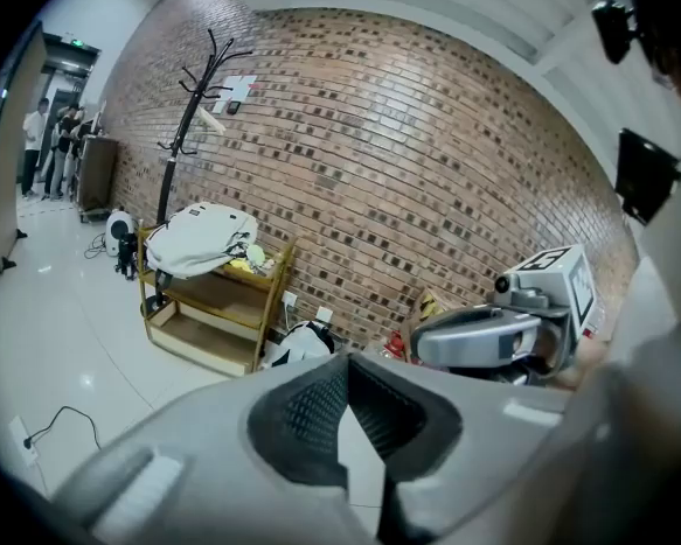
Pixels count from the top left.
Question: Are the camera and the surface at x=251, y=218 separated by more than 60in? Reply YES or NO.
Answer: NO.

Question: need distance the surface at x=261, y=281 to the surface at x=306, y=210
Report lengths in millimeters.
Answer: Roughly 493mm.

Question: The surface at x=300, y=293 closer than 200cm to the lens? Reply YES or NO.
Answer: YES.

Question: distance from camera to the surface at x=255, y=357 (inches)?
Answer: Roughly 31.3in.

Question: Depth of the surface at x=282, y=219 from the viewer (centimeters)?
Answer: Roughly 96.8cm.

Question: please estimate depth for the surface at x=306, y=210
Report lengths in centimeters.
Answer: Roughly 93.2cm.

